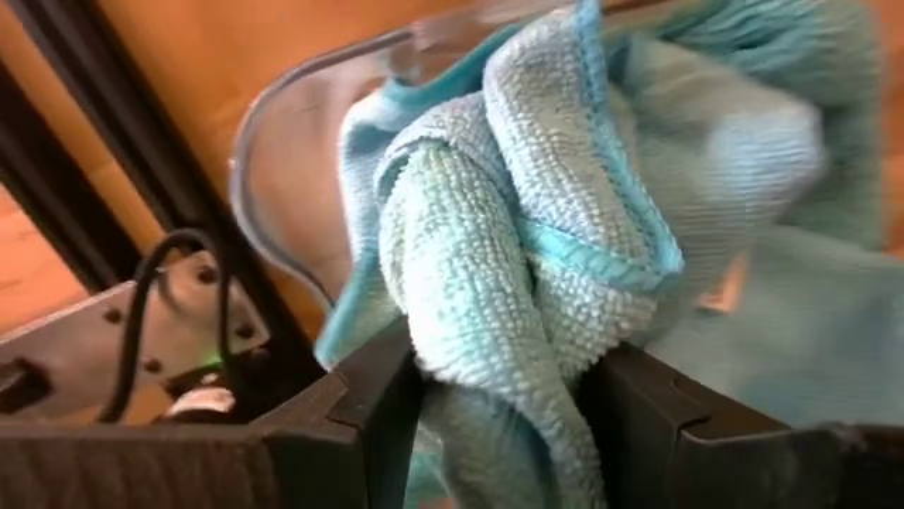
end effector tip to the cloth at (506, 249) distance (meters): 0.032
